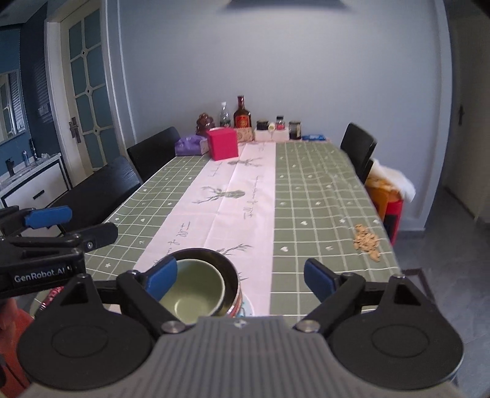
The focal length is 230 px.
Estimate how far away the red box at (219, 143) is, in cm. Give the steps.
Real span ≈ 12.6 cm
Edge pixels: (208, 145), (237, 141)
Apparent span = √((237 - 208)² + (145 - 141)²) = 29 px
Depth = focal length × real span / apparent span = 230 × 12.6 / 29 = 99.9 cm
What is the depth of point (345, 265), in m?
0.421
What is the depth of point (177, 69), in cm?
118.2
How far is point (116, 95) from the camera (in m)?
1.305
